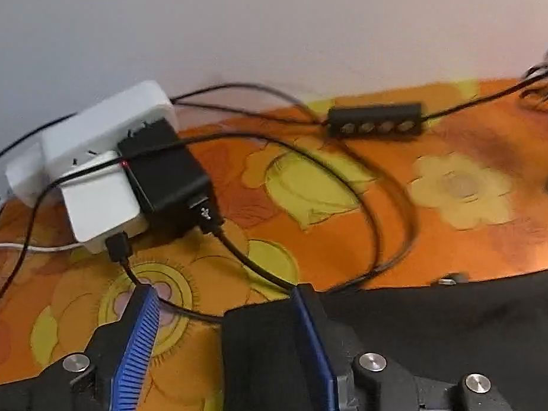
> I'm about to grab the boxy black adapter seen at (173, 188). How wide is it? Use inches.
roughly 1.6 in
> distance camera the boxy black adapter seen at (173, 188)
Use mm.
roughly 203 mm
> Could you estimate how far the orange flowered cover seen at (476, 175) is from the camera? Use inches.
roughly 7.4 in
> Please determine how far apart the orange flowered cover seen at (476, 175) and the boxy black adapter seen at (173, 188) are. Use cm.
roughly 18.6 cm
